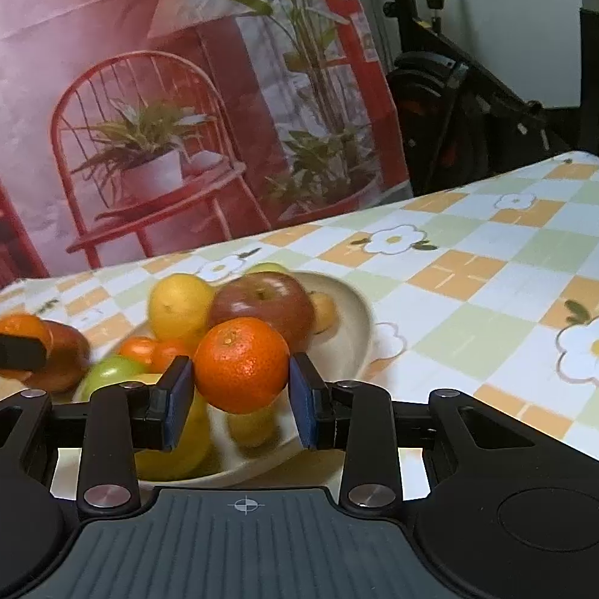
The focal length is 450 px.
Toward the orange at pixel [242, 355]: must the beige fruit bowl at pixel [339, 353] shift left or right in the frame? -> left
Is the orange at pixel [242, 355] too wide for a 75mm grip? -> no
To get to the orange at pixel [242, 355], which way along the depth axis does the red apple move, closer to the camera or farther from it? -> closer
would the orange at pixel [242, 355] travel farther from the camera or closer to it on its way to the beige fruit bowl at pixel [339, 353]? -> farther
